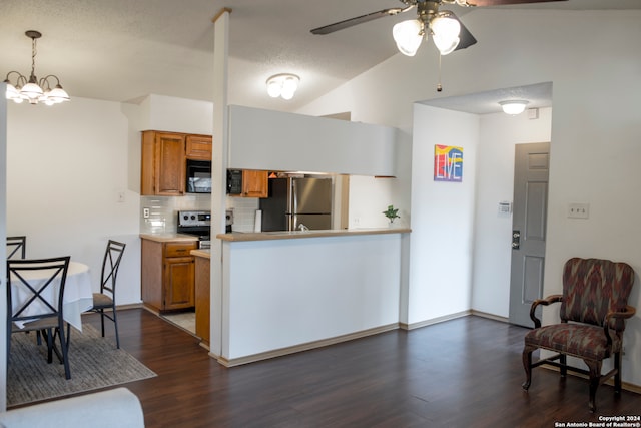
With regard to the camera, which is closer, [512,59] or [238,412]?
[238,412]

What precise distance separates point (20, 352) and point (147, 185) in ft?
7.41

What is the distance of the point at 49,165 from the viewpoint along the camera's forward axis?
5.39 m

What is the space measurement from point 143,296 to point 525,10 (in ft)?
16.8

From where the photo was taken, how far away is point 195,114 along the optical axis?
6.00 metres

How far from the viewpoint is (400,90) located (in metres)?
5.28

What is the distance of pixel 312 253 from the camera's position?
4.48 meters

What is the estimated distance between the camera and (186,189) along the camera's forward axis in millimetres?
6035

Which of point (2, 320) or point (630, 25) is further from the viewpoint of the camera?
point (630, 25)

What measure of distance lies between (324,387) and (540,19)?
3.51 m

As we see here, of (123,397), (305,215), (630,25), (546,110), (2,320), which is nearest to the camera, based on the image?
(123,397)

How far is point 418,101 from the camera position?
5.13 m

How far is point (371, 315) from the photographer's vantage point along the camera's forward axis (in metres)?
5.00

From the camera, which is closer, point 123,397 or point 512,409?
point 123,397

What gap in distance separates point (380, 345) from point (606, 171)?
2.43m

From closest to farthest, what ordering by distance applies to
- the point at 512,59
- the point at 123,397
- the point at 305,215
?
the point at 123,397, the point at 512,59, the point at 305,215

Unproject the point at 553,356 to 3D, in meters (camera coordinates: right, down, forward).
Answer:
(1.95, 1.19, 4.12)

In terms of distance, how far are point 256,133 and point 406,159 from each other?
1.80 metres

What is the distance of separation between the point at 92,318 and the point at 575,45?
5393mm

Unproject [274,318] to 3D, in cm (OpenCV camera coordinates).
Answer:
(-39, 90, 424)

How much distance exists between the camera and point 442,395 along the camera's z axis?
3482 mm

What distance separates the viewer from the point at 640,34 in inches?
143

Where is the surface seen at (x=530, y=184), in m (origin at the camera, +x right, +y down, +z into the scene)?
(2.30, -0.32, 5.40)
